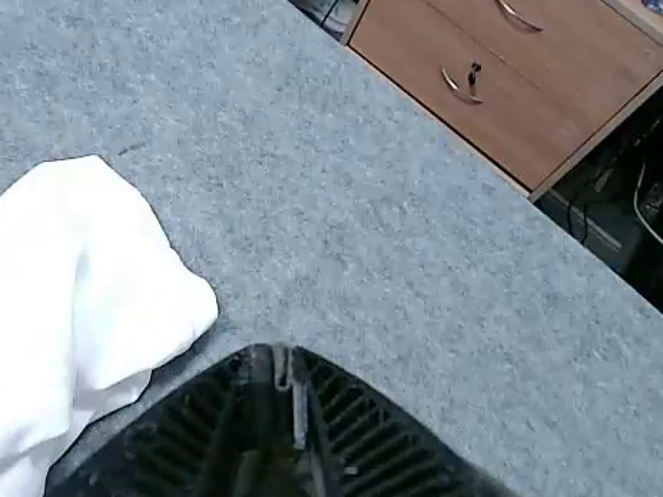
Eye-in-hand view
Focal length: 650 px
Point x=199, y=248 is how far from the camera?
430 mm

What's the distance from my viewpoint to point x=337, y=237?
464 mm

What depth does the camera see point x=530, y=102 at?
1325 mm

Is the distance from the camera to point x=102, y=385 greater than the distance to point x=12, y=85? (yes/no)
no

